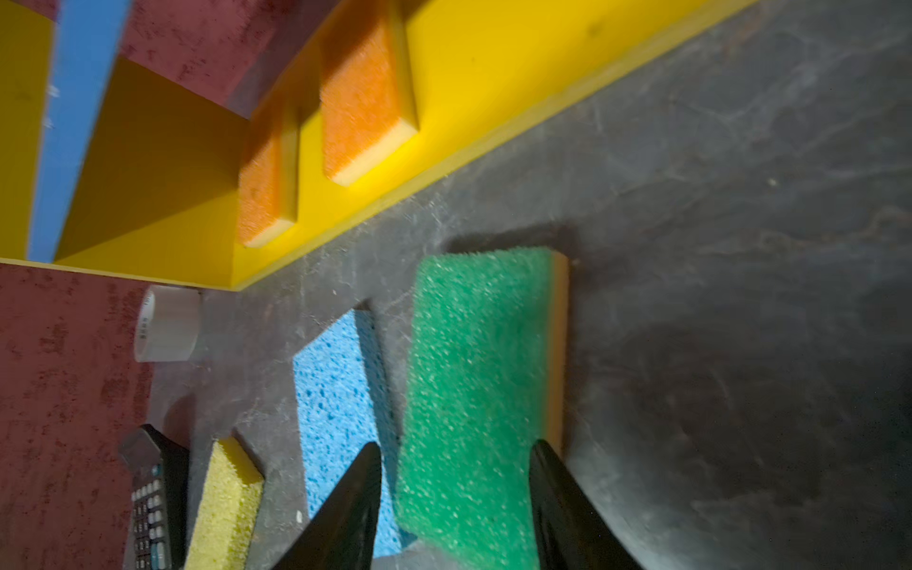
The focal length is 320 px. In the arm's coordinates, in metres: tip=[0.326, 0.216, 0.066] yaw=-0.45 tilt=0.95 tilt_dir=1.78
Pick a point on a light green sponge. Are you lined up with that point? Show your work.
Light green sponge: at (474, 394)
Where the gripper would land if it went straight down: (501, 438)
Error right in the image: about -0.012 m
Error up in the image: about 0.014 m
Image right, in the arm's axes = (cos(yaw), sin(yaw)) = (cos(-0.45), sin(-0.45)) = (0.900, -0.435)
Image up, in the arm's axes = (-sin(yaw), cos(yaw)) = (0.435, 0.900)
Move = error right * image right + error up * image up = -0.012 * (0.900, -0.435) + 0.014 * (0.435, 0.900) = (-0.005, 0.018) m
Target = tip + move = (0.326, 0.216) + (-0.005, 0.018) = (0.321, 0.234) m
Length of the move = sqrt((-0.005)^2 + 0.018^2) = 0.019 m
Lined up (within 0.02 m)? 0.019 < 0.02, so yes
